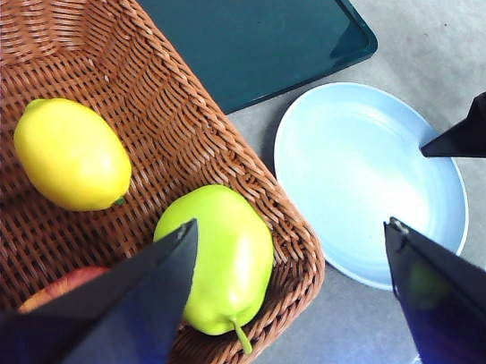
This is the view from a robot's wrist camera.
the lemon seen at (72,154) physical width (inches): 3.0
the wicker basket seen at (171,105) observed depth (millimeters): 298
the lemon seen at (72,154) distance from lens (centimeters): 23.4
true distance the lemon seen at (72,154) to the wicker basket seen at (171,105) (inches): 3.2
